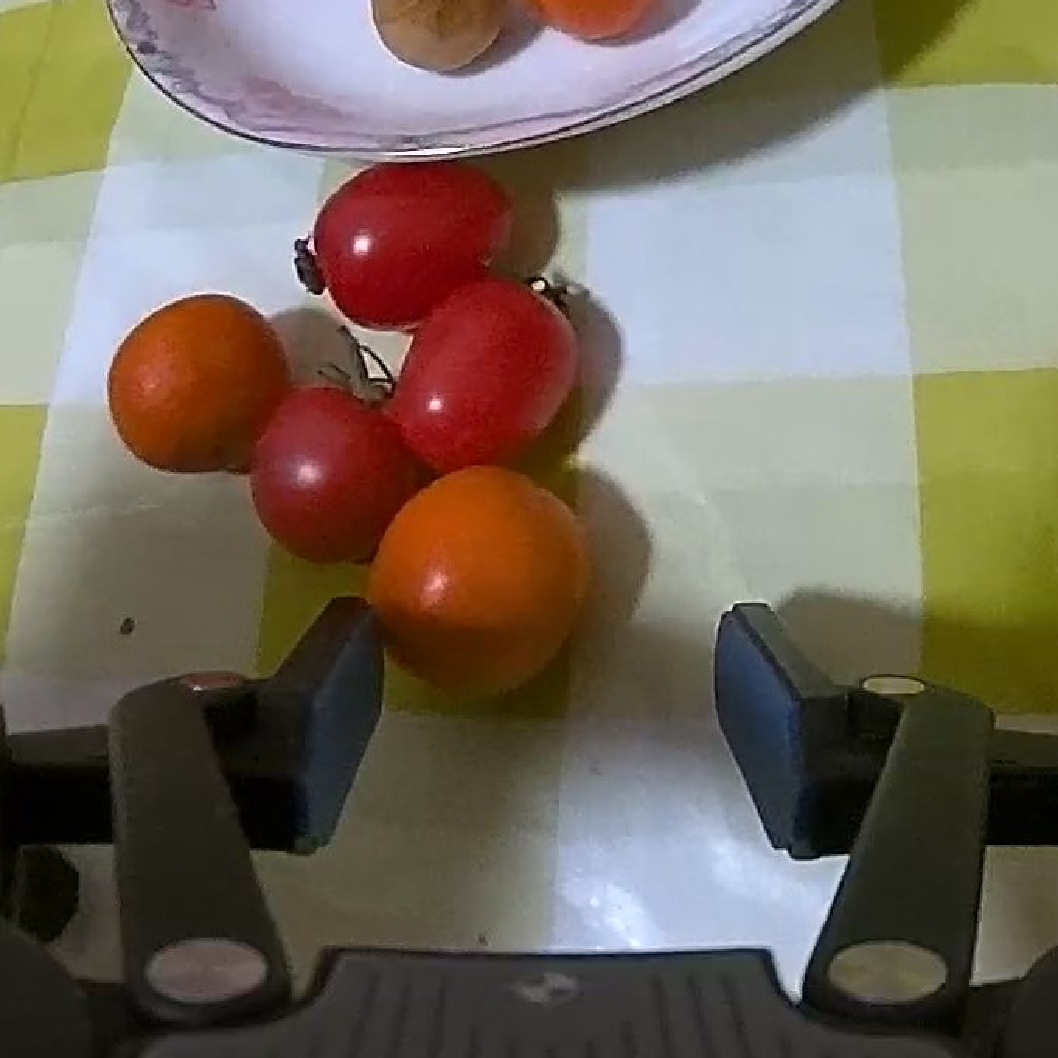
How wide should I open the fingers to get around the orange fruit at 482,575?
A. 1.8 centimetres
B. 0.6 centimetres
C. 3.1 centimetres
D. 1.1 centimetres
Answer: C.
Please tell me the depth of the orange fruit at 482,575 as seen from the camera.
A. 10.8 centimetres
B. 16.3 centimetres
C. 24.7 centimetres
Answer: B.
